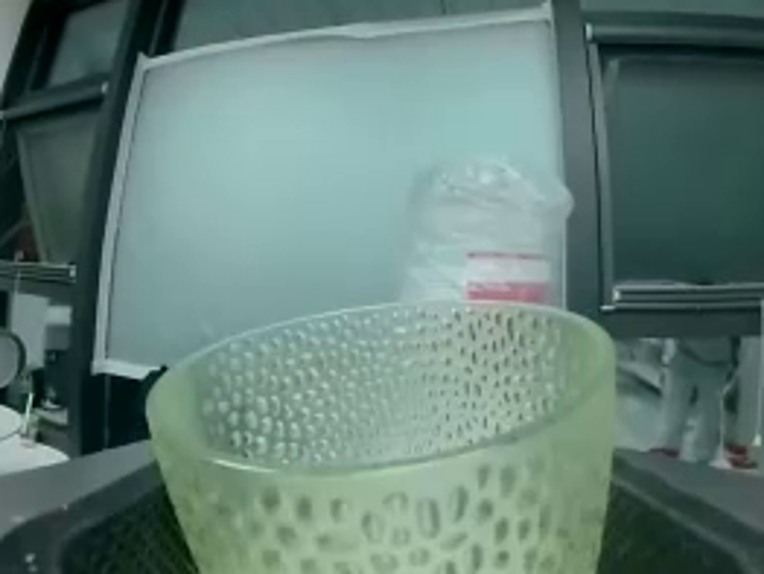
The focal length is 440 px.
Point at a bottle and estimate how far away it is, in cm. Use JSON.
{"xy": [485, 228], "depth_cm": 63.4}
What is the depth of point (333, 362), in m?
0.104
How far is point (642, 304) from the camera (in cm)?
106.5
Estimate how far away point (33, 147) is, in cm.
182.7
